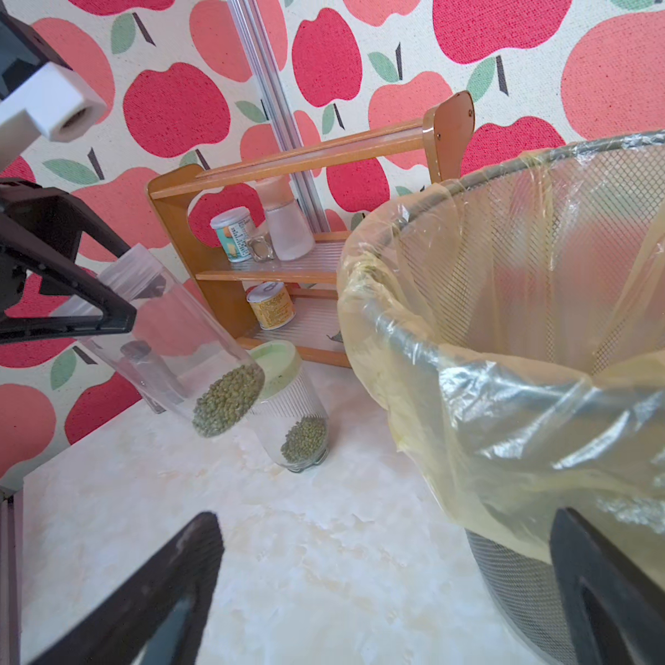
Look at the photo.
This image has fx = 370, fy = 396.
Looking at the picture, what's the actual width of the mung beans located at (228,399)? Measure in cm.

approximately 3.1 cm

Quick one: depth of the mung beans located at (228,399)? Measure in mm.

approximately 254 mm

